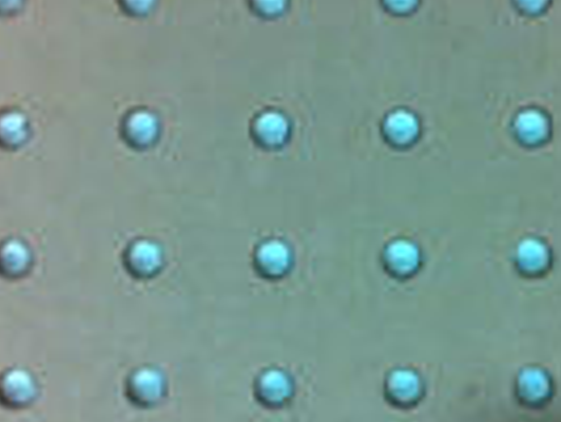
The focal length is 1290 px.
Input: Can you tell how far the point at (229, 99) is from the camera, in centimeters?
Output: 25.4 centimeters.
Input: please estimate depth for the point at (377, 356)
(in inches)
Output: 9.9 inches.
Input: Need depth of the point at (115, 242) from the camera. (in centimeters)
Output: 25.7 centimeters.
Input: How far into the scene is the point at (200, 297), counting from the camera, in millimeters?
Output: 255 millimeters.
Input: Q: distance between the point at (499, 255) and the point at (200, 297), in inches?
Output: 2.3 inches.
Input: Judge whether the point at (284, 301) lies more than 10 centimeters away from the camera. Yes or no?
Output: Yes.
